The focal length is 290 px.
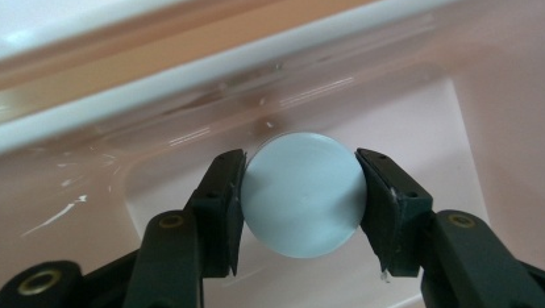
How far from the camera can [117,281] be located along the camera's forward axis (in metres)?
0.064

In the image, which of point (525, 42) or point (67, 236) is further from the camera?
point (67, 236)

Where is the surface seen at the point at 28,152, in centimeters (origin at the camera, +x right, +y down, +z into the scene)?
(-12.7, -0.1, 14.8)

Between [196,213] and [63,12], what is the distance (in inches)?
5.45

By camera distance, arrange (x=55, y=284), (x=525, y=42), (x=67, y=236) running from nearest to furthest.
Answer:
(x=55, y=284)
(x=525, y=42)
(x=67, y=236)

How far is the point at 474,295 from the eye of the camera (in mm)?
48

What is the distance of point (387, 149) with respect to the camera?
6.74 inches

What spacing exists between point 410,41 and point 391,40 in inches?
0.44

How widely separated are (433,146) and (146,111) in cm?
16.7

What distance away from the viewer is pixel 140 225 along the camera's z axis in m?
0.160

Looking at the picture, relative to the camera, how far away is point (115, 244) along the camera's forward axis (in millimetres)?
159

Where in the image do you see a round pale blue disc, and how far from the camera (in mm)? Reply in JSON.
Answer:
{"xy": [300, 195], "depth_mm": 82}

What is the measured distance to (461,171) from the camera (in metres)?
0.178

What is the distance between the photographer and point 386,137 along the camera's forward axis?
0.170m

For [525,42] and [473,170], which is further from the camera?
[473,170]

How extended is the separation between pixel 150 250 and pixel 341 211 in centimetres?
5.2

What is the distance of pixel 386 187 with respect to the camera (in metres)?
0.076

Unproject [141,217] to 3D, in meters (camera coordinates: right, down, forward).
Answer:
(-0.073, 0.036, 0.159)
